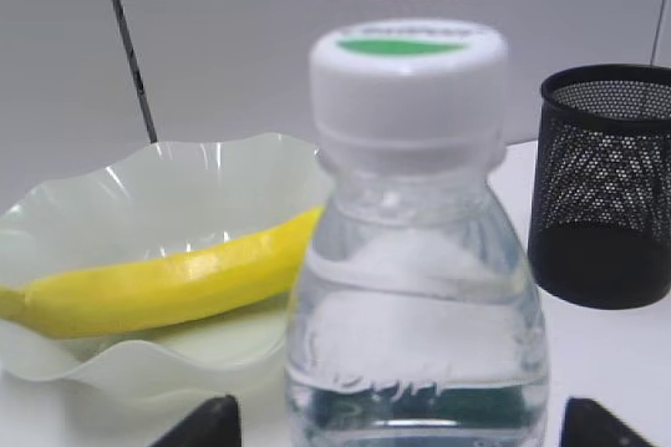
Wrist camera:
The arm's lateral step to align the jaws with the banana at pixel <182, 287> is 101 mm to the left.
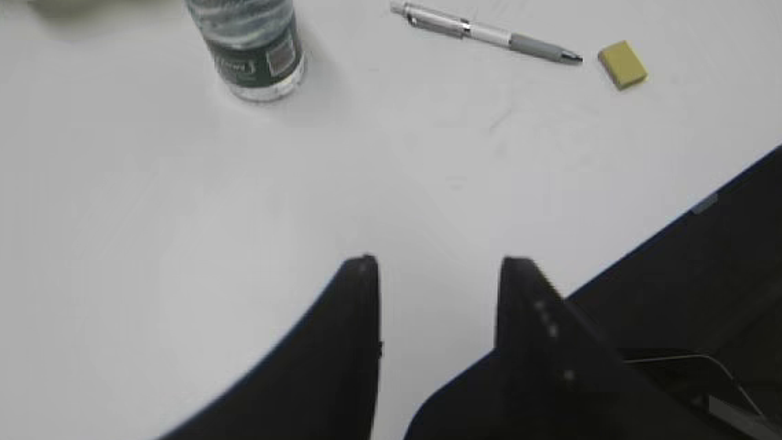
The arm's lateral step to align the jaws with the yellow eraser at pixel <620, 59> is 139 mm to the right.
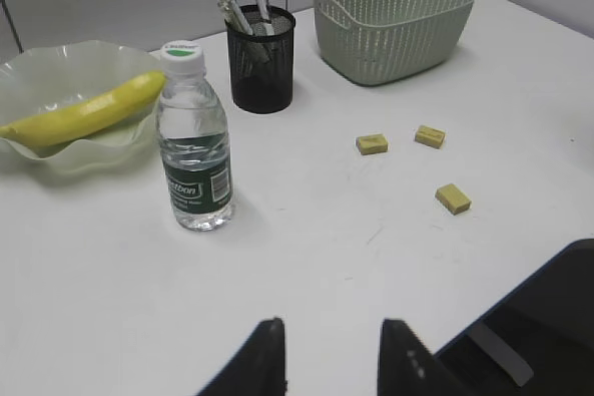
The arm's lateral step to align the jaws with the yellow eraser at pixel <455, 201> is 135 mm to the right.
